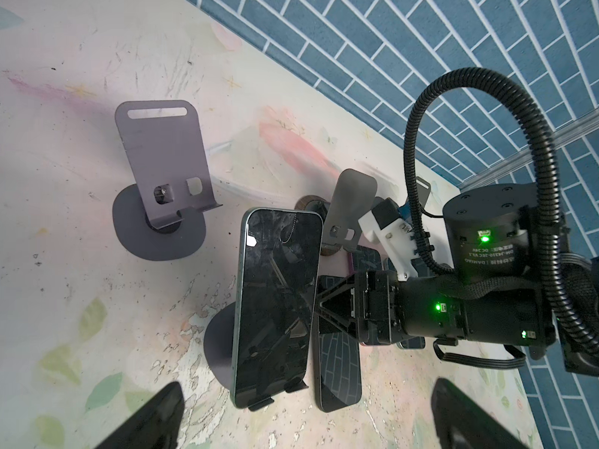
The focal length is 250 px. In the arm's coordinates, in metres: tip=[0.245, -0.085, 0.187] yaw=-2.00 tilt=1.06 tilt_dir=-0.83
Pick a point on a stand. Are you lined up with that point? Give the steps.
Stand: pixel (217, 342)
Spot straight below the gripper: (184, 387)
Gap right in the image ≈ 0.024 m
Gap up in the image ≈ 0.036 m
Image right, in the arm's axes = (cos(yaw), sin(yaw)) = (cos(-2.00), sin(-2.00)) = (-0.416, -0.909)
Image up, in the arm's axes = (-sin(yaw), cos(yaw)) = (0.909, -0.416)
Move = gap right * image right + gap up * image up = 0.024 * (-0.416, -0.909) + 0.036 * (0.909, -0.416) = (0.023, -0.037) m
New position = tip + move = (0.245, -0.085) + (0.023, -0.037) = (0.268, -0.122) m
Length of the move = sqrt(0.023^2 + (-0.037)^2) = 0.044 m
Lined up (within 0.02 m)? 0.044 >= 0.02, so no
